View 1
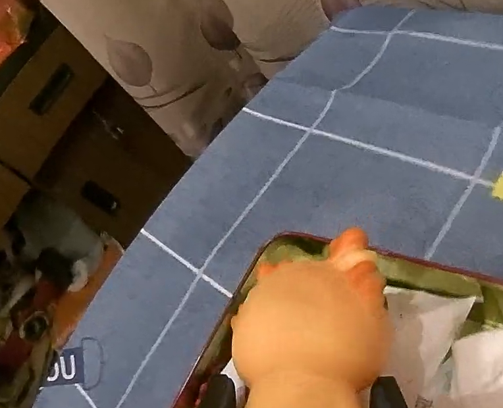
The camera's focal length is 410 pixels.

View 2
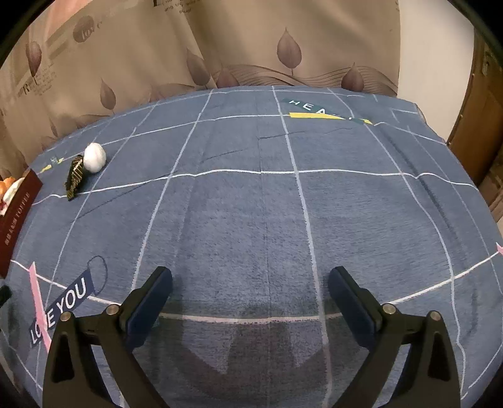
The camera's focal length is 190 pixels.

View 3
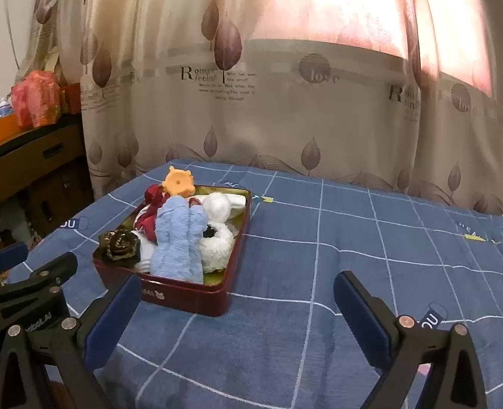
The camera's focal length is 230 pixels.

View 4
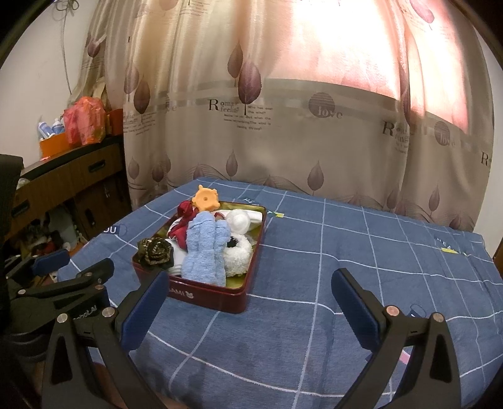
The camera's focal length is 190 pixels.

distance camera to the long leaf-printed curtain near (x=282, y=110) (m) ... 0.504
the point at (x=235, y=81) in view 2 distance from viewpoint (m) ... 0.336
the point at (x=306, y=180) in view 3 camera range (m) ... 0.568
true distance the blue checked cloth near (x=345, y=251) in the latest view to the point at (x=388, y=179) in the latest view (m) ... 0.307
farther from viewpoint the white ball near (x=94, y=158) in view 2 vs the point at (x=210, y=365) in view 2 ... white ball near (x=94, y=158) in view 2
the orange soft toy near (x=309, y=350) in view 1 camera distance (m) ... 0.092
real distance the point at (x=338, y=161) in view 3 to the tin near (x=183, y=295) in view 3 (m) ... 0.500
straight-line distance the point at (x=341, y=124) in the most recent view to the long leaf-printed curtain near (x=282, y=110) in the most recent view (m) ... 0.176
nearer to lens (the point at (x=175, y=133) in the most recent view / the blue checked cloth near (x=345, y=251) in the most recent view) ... blue checked cloth near (x=345, y=251) in the most recent view
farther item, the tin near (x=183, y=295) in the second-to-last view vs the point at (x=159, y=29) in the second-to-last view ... point at (x=159, y=29) in the second-to-last view
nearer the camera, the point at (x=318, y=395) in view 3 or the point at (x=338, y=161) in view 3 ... point at (x=318, y=395) in view 3
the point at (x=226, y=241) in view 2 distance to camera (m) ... 0.129
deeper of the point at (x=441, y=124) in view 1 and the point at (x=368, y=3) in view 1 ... point at (x=368, y=3) in view 1
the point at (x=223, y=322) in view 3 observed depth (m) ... 0.222
